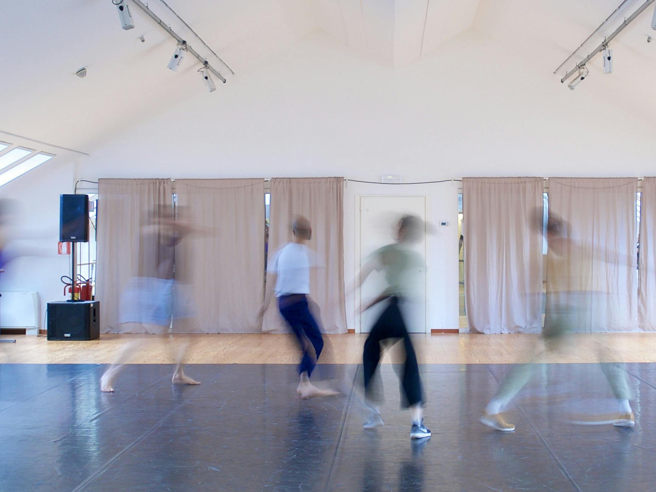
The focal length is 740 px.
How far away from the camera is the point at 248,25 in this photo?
938 cm

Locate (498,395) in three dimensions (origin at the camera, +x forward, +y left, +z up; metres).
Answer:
(5.30, -1.26, -1.09)

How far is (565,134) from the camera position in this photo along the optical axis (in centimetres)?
1073

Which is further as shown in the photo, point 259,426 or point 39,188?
point 39,188

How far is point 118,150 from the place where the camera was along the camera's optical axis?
447 inches

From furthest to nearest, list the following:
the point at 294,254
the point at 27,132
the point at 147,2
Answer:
the point at 27,132 > the point at 147,2 > the point at 294,254

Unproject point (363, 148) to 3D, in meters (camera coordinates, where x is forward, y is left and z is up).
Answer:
(10.98, -0.56, 1.46)

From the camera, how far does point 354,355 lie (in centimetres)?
865

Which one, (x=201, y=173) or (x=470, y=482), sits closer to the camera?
(x=470, y=482)

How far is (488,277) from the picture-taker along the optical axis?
10.7 m

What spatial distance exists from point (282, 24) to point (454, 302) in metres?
4.70

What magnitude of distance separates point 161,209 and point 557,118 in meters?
6.03

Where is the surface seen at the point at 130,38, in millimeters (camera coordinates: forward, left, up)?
(8179, 2125, 2269)

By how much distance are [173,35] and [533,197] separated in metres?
5.52

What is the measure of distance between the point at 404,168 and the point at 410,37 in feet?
7.03

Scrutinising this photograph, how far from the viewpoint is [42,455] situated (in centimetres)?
474

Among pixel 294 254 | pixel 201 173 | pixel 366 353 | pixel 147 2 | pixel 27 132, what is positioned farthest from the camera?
pixel 201 173

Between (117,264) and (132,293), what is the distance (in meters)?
0.69

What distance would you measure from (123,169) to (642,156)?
7.80 metres

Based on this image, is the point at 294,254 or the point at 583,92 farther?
the point at 583,92

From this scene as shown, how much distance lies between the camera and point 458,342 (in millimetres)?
9796

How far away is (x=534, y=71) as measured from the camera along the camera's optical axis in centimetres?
1075

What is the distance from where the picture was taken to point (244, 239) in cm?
1108
